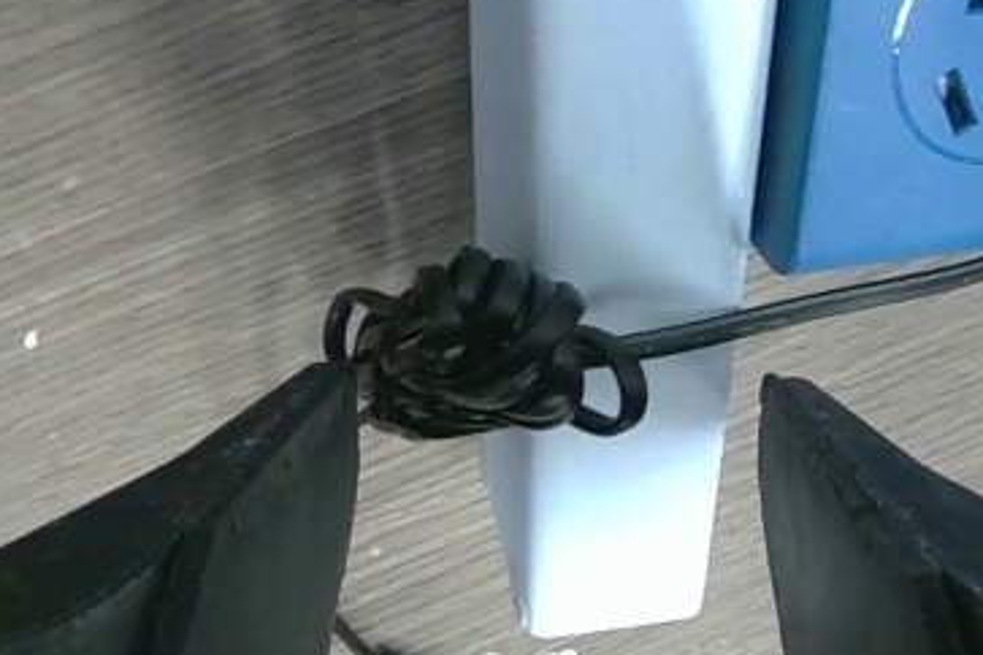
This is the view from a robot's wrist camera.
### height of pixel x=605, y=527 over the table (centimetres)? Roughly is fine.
Its height is 5 centimeters.

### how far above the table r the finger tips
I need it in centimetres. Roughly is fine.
I'd estimate 5 centimeters.

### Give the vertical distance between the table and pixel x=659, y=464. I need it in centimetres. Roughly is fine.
Its height is 5 centimeters.

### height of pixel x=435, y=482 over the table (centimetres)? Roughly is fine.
It's 0 centimeters up.

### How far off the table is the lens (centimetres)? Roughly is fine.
The camera is at 16 centimeters.

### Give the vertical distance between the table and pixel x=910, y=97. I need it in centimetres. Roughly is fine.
Its height is 6 centimeters.

